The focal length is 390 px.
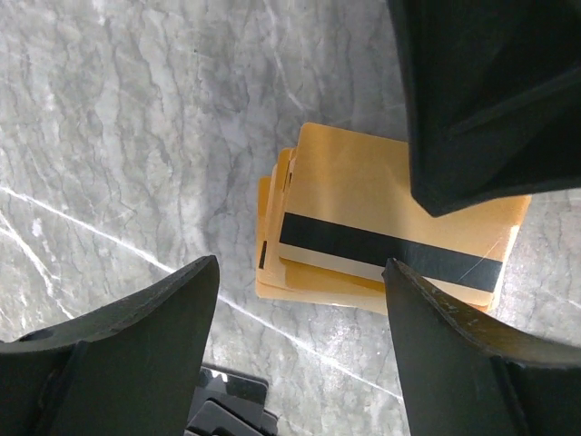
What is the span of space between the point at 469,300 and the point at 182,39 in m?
0.153

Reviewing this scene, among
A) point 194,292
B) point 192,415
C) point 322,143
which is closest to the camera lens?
point 194,292

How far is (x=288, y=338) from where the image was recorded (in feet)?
0.588

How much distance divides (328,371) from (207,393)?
61 millimetres

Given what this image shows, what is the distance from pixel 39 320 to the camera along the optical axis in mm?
202

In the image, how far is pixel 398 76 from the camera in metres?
0.148

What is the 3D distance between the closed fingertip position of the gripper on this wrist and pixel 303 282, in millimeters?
14

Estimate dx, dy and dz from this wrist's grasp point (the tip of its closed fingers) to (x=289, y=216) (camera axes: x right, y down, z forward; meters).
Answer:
(-0.004, -0.019, 0.004)

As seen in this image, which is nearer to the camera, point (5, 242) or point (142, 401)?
point (142, 401)

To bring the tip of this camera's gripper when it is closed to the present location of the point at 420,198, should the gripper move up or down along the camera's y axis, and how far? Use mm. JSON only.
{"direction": "up", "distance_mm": 25}

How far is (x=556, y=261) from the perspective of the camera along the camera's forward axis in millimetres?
150

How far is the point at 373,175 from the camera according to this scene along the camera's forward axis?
0.476 ft

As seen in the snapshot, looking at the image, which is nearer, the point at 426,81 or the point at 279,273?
the point at 426,81

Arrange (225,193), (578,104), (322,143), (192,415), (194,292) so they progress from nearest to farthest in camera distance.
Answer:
(578,104), (194,292), (322,143), (225,193), (192,415)

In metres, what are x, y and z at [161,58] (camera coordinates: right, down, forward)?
(-0.053, -0.065, 0.164)

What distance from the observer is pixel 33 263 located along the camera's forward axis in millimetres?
196

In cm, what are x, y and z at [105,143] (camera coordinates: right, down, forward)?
(-8.0, -3.2, 17.6)

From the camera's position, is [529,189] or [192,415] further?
[192,415]

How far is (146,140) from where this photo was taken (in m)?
0.172

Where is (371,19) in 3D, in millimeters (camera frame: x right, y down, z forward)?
(31, -75, 146)

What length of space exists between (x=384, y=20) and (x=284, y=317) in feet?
0.423

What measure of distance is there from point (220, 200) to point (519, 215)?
0.391 ft

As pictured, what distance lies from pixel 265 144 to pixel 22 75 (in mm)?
111

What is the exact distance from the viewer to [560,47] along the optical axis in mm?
70

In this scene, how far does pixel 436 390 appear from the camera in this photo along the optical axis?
0.084 m

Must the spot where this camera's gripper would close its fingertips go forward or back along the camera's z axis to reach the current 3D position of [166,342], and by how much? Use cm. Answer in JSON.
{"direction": "back", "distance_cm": 4.8}

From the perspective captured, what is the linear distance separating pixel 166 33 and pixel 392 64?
9.1 centimetres
